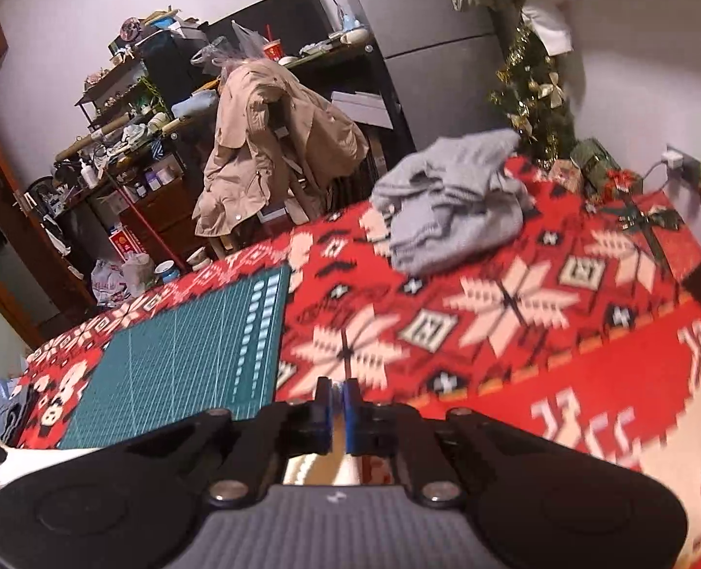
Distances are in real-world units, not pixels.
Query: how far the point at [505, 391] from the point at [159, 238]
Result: ~1.922 meters
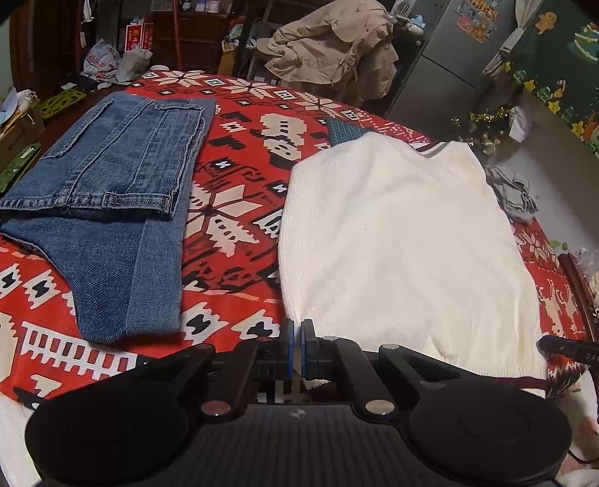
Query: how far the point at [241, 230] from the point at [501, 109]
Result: ~1.662 meters
